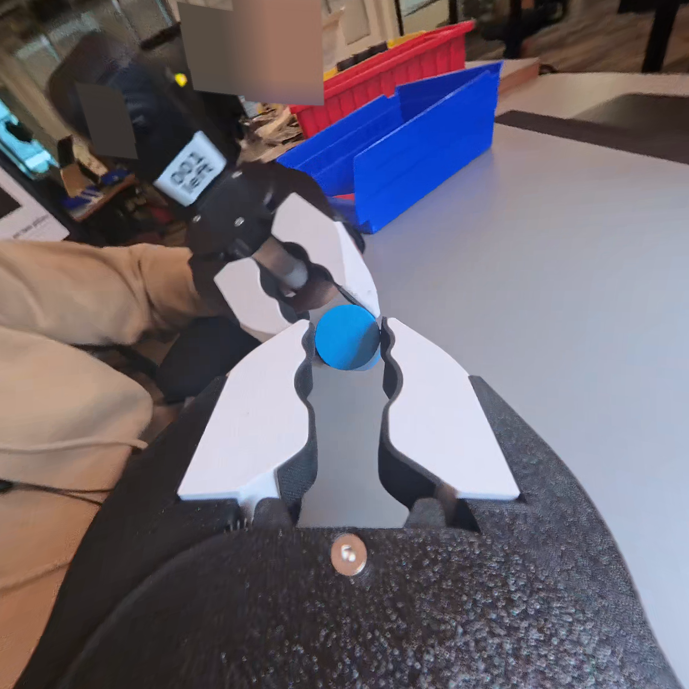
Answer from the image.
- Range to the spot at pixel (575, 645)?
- 1.6 inches
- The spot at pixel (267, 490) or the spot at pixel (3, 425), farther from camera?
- The spot at pixel (3, 425)
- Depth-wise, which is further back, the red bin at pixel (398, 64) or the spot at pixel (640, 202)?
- The red bin at pixel (398, 64)
